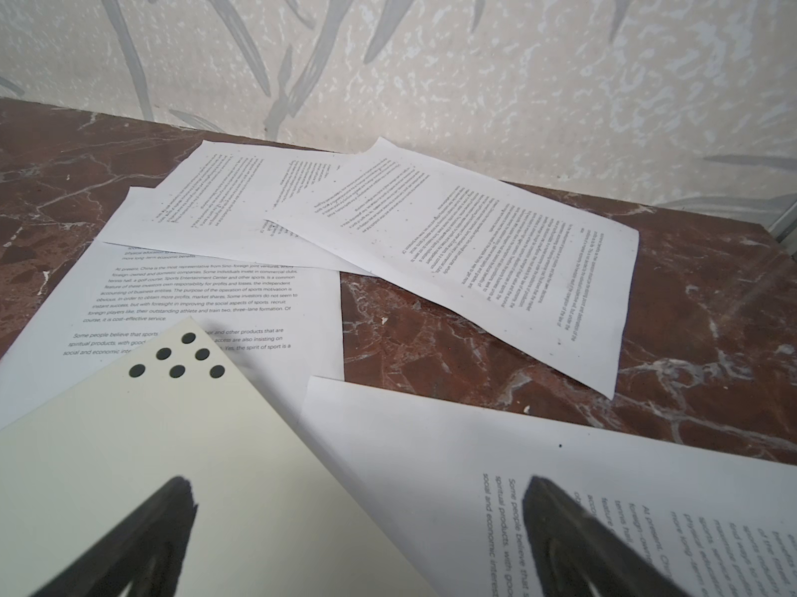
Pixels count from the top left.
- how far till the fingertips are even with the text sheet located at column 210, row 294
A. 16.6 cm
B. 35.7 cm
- A
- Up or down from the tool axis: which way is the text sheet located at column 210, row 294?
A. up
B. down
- B
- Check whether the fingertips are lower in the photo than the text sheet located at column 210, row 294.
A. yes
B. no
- A
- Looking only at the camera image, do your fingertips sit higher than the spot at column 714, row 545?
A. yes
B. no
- A
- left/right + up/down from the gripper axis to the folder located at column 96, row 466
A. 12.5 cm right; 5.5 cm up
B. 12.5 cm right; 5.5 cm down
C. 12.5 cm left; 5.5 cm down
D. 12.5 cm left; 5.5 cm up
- C
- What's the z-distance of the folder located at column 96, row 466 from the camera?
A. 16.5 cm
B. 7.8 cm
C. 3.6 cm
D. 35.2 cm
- A
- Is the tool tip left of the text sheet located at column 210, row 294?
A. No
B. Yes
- A
